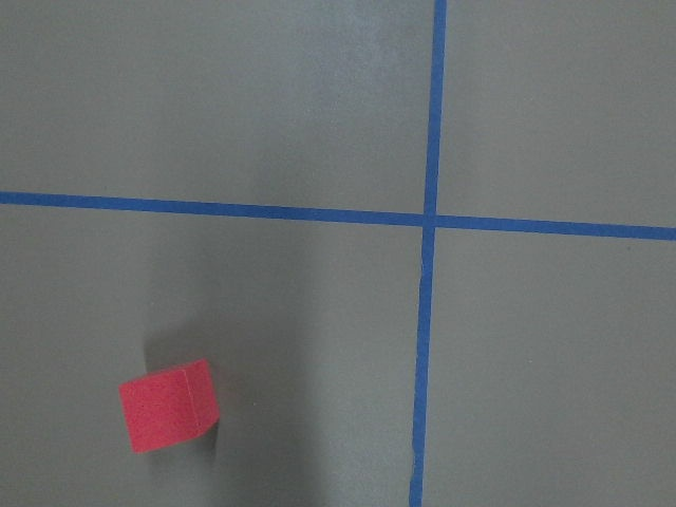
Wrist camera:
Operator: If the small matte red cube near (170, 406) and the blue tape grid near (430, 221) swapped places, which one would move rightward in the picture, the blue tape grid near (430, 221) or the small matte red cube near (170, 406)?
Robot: the small matte red cube
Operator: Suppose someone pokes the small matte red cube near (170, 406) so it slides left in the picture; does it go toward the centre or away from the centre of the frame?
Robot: away from the centre
